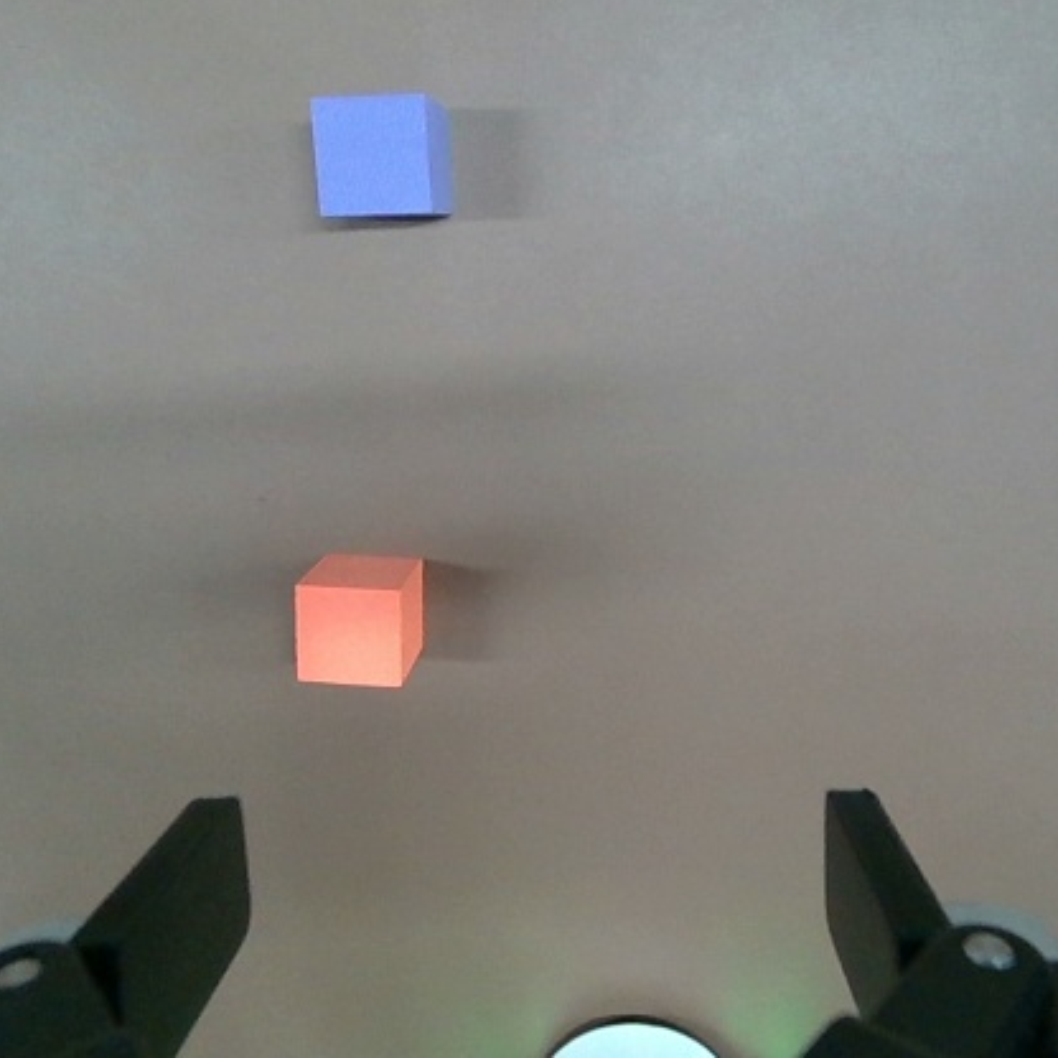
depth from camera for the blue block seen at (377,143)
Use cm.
I'd say 50.8cm.
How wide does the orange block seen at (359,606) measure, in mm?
Something like 72mm.
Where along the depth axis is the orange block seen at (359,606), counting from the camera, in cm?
I'd say 56.6cm.
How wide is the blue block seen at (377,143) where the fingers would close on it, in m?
0.069m or so.
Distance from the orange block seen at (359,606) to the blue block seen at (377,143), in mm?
Just about 256mm.
